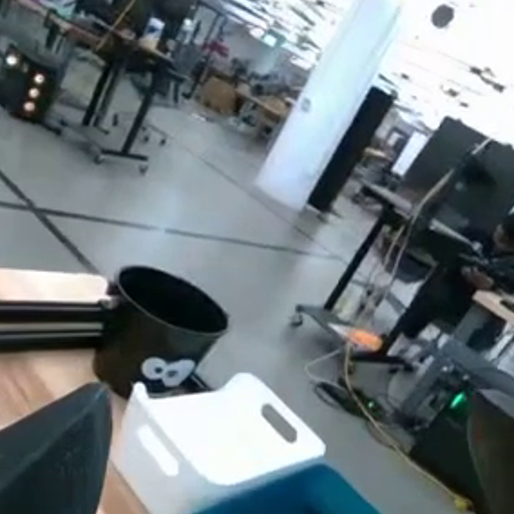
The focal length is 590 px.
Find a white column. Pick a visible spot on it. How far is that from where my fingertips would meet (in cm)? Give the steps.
Where the fingertips would meet: at (294, 409), depth ~ 10.9 cm
White column: at (342, 73), depth ~ 538.6 cm
Ahead = object depth - fingertip depth = 538.6 - 10.9 = 527.7 cm
Right of the fingertips ~ 96.2 cm
Down from the fingertips ~ -218.9 cm
Distance = sqrt(ahead**2 + right**2 + down**2) = sqrt(527.7**2 + 96.2**2 + (-218.9)**2) = 579.3 cm
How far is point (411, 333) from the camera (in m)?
3.714
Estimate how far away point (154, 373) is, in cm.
66.1
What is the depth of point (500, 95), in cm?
538.3
